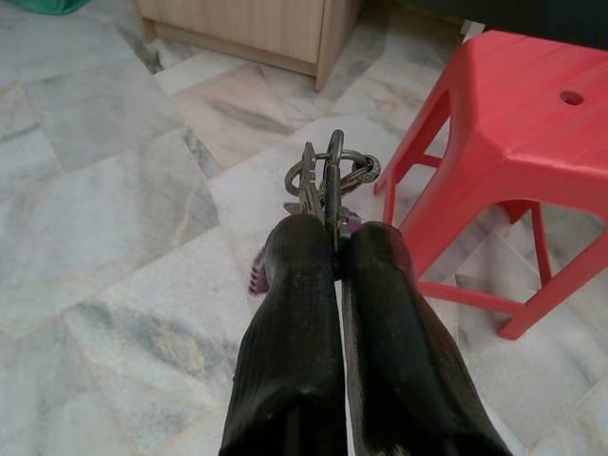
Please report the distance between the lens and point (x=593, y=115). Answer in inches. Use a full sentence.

Point (x=593, y=115) appears at a camera distance of 18.5 inches.

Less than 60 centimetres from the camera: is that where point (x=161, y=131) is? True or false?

false

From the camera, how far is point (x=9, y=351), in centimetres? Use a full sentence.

Looking through the camera, point (x=9, y=351) is about 68.7 centimetres away.

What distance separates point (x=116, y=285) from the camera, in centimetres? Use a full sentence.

In camera coordinates, point (x=116, y=285) has a depth of 76.3 centimetres.

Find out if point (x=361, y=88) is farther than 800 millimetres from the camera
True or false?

true

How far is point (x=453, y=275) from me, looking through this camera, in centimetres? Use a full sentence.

The range from the camera to point (x=453, y=275) is 83.6 centimetres.

